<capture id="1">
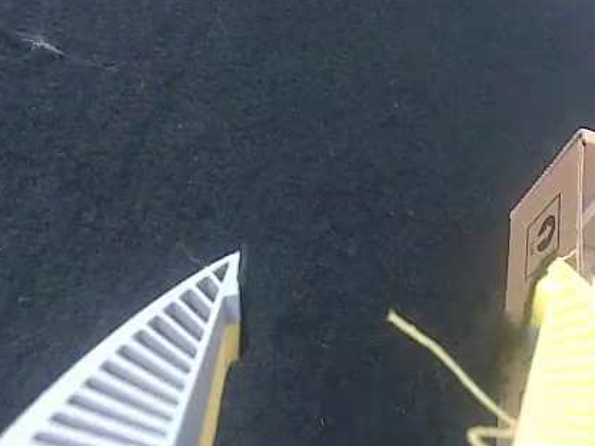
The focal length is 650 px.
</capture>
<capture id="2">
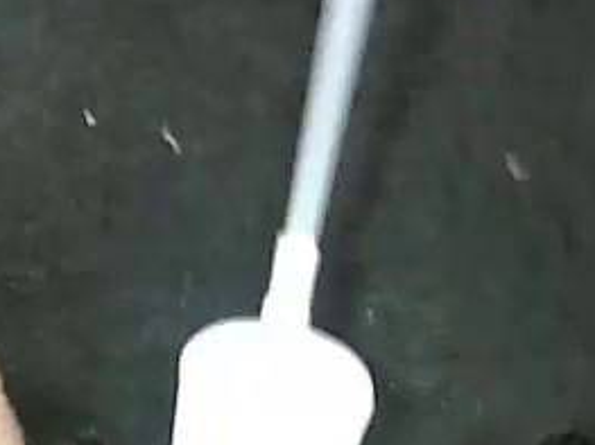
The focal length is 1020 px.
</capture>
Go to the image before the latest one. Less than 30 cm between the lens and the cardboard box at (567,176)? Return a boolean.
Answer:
true
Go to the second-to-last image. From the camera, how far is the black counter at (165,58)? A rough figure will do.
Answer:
The depth is 25 cm.
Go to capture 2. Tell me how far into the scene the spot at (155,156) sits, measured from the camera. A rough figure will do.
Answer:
Maybe 13 cm.
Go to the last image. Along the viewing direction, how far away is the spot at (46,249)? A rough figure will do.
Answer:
The depth is 13 cm.
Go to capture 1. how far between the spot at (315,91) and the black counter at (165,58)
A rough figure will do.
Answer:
Around 6 cm.
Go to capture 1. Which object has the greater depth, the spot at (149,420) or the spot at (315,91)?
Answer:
That's the spot at (315,91).
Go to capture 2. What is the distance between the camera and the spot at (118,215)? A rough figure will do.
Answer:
The depth is 13 cm.
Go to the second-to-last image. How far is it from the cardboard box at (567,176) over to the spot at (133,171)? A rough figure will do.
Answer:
About 14 cm apart.
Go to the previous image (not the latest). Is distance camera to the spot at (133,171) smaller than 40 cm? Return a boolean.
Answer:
true
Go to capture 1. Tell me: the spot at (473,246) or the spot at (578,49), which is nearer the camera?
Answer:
The spot at (473,246) is closer.
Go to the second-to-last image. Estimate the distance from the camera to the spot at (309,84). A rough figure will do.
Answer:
Its depth is about 26 cm.
